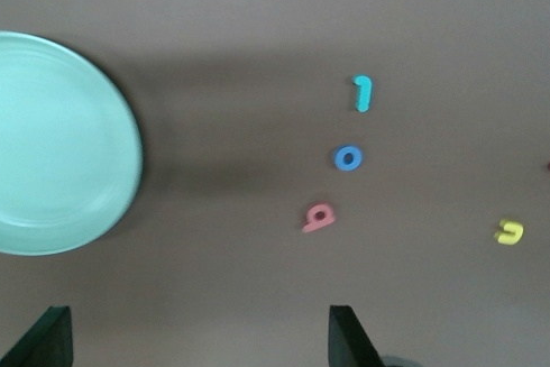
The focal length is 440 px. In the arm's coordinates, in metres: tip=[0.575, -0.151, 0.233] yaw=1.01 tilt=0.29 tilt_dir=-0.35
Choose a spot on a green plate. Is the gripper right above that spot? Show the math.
Green plate: pixel (15, 140)
Where the gripper would land: (199, 120)
Offset right in the picture ≈ -0.163 m
Offset up in the picture ≈ -0.011 m
Picture right, in the arm's axes = (cos(yaw), sin(yaw)) = (cos(1.01), sin(1.01)) = (0.532, 0.847)
Picture up, in the arm's axes = (-sin(yaw), cos(yaw)) = (-0.847, 0.532)
Move = offset right × picture right + offset up × picture up = -0.163 × (0.532, 0.847) + (-0.011) × (-0.847, 0.532) = (-0.077, -0.144) m
Target = tip + move = (0.575, -0.151) + (-0.077, -0.144) = (0.498, -0.295) m
Length of the move = √((-0.077)² + (-0.144)²) = 0.163 m
Lined up (within 0.02 m)? 0.163 ≥ 0.02, so no
